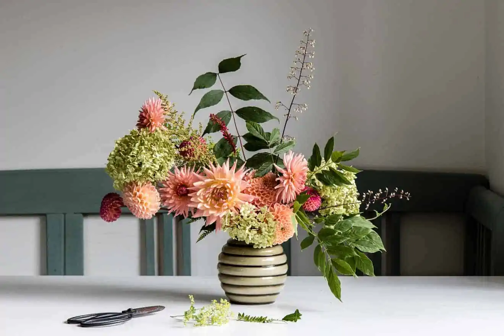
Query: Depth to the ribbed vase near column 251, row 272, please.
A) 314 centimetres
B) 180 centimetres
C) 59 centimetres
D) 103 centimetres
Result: B
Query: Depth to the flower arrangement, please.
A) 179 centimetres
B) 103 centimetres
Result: A
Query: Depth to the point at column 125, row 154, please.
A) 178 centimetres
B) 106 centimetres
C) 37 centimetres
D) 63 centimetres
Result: A
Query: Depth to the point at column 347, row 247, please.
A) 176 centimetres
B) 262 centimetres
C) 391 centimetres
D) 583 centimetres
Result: A
